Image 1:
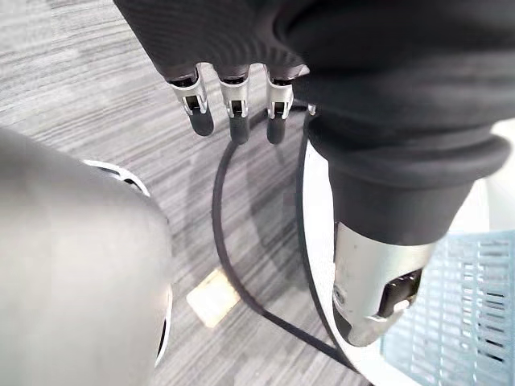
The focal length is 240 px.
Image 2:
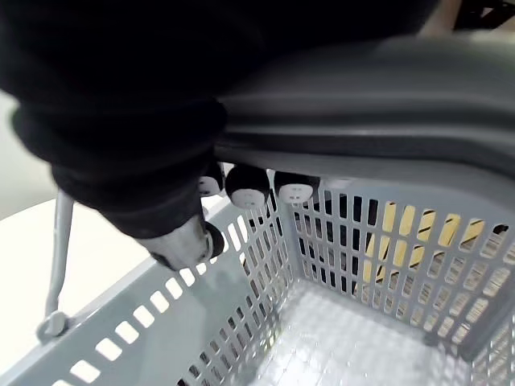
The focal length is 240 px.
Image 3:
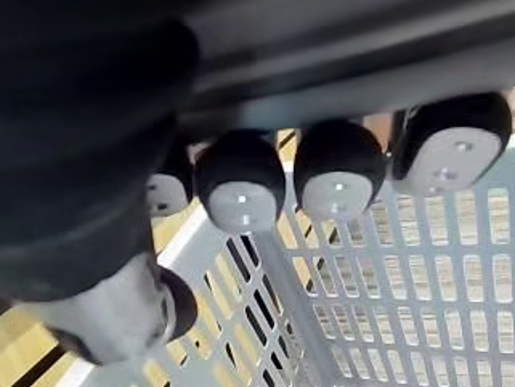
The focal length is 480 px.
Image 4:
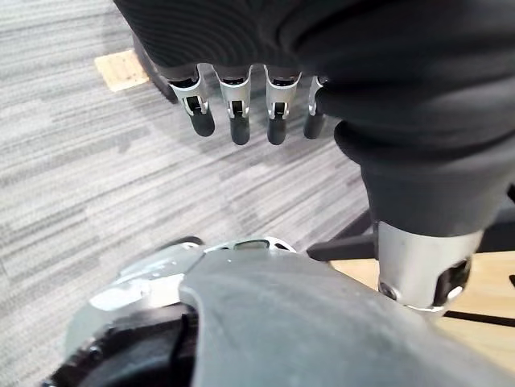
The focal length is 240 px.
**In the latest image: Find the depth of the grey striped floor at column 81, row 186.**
around 58.4 cm

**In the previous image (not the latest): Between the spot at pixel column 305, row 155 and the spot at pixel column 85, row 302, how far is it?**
around 4.7 cm

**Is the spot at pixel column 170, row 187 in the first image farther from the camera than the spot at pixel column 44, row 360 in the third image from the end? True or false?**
true

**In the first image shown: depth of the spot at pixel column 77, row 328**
around 10.4 cm

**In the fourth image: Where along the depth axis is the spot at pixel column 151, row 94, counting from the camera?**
around 69.9 cm

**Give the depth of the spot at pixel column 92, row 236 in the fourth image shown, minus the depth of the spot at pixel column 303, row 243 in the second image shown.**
24.3 cm

